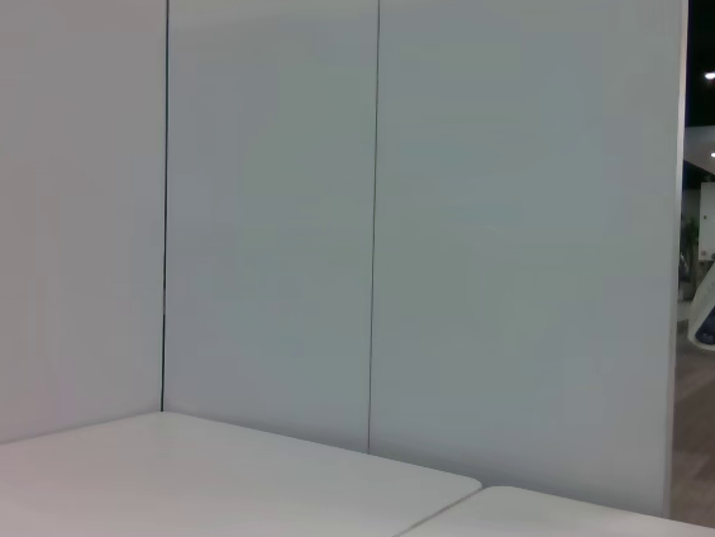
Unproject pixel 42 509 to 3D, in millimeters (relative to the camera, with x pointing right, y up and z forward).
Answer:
(-332, -254, 820)

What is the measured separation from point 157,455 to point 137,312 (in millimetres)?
281

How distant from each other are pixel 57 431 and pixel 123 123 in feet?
1.53

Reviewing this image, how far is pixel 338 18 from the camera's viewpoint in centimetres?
107.2

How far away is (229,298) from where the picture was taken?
1.20m

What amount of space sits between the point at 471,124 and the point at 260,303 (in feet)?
1.38

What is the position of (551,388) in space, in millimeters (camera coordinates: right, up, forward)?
(232, -144, 932)

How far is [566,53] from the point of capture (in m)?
0.91

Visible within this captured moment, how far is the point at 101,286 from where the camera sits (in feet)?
3.84

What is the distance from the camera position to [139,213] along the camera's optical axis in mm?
1215

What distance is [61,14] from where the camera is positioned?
1.09m

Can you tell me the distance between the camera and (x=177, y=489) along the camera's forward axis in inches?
35.11

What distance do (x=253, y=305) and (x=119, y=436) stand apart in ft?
0.87

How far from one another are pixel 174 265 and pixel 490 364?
55.7 cm

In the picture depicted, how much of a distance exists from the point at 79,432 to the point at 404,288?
0.52 m

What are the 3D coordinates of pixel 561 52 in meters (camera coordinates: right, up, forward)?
(0.239, 0.254, 0.911)

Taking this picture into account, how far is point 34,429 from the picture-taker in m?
1.10

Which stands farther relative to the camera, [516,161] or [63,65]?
[63,65]

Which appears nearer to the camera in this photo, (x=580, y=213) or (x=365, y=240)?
(x=580, y=213)

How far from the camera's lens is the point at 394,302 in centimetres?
104.2

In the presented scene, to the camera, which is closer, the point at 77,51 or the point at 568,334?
the point at 568,334
